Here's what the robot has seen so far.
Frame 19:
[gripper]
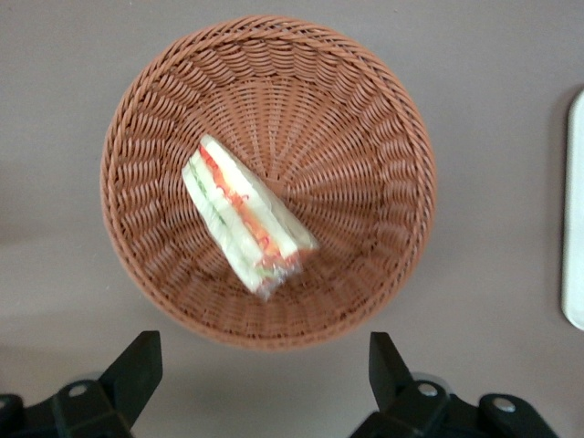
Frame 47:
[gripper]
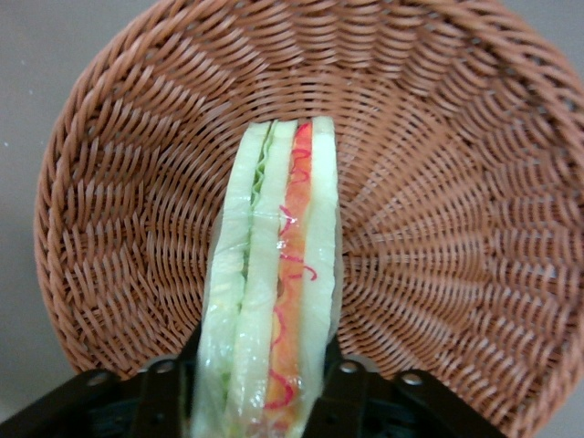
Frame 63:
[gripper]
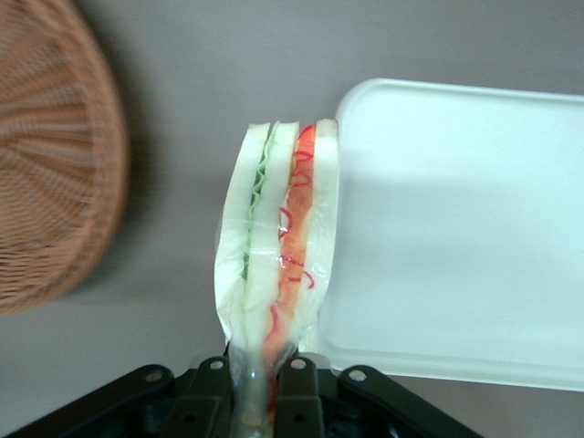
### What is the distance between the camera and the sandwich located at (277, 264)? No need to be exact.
13 cm

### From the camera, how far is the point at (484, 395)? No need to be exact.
36 cm

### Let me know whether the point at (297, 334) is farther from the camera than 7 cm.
Yes

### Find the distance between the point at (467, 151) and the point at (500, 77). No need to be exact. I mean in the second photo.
5 cm

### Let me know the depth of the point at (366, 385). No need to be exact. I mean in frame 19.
41 cm

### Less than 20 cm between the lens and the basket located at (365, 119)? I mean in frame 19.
No

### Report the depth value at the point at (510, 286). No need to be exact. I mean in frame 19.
38 cm

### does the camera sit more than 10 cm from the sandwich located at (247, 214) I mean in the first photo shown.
Yes

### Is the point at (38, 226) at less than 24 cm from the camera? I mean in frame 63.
No

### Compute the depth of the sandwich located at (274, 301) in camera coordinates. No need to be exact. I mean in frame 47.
13 cm

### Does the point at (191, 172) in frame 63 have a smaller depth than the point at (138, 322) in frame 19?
Yes

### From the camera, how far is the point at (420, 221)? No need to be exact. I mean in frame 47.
21 cm

